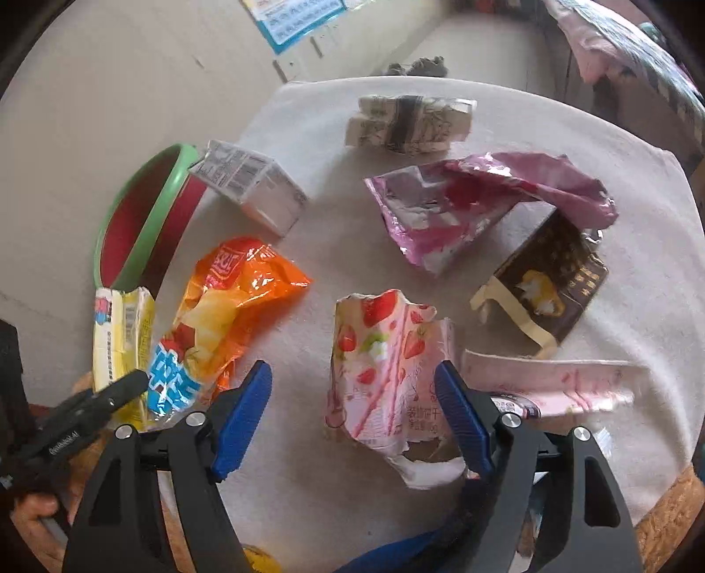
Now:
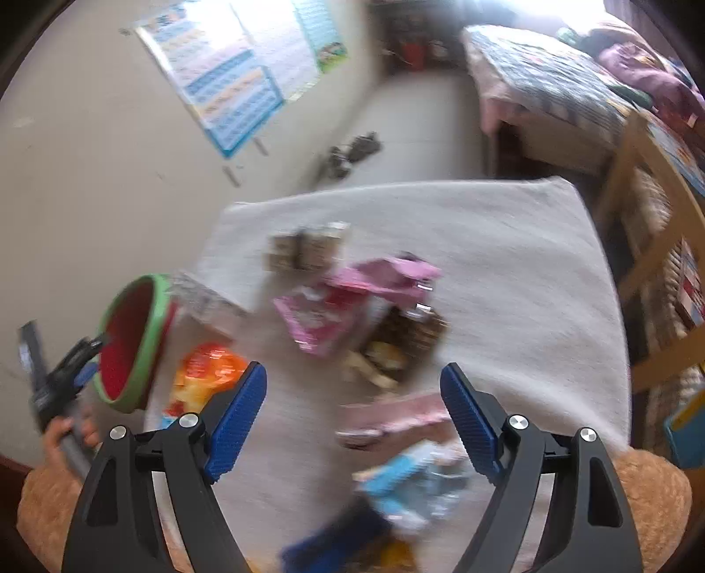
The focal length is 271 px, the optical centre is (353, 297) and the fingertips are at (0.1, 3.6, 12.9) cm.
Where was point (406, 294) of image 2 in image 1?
[591, 205]
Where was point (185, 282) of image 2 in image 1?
[219, 152]
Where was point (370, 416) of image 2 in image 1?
[506, 377]
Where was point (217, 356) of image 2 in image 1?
[255, 258]
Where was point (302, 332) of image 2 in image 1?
[401, 232]
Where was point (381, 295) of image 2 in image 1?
[549, 198]
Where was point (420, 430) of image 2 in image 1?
[575, 417]
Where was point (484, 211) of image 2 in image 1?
[613, 152]
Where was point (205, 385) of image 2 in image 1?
[230, 301]
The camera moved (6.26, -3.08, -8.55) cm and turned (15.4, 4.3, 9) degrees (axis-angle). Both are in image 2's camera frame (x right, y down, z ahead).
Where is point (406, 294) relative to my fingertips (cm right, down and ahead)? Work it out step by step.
Match in image 1: (591, 205)
Lens distortion: too large to triangulate
Estimated depth: about 18.9 cm
Right of the camera = (x - centre x) * depth / focal length = (406 - 353) * 18.9 / 271 = 3.7 cm
Down from the camera = (y - centre y) * depth / focal length = (294 - 297) * 18.9 / 271 = -0.2 cm
From the fingertips = (right, down, depth) - fingertips = (3.7, -0.2, 18.9) - (0.1, 3.6, 12.9) = (3.6, -3.8, 6.0) cm
Would closing now pinch that exact spot? no
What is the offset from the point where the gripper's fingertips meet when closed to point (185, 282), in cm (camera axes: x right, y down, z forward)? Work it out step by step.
Match in image 1: (219, 152)
Lens distortion: too large to triangulate
Estimated depth: about 27.8 cm
Right of the camera: about -20.1 cm
Down from the camera: about -1.8 cm
From the fingertips = (right, down, depth) - fingertips = (-20.1, -1.8, 27.8) - (0.1, 3.6, 12.9) = (-20.2, -5.4, 14.9) cm
Would closing now pinch that exact spot? no
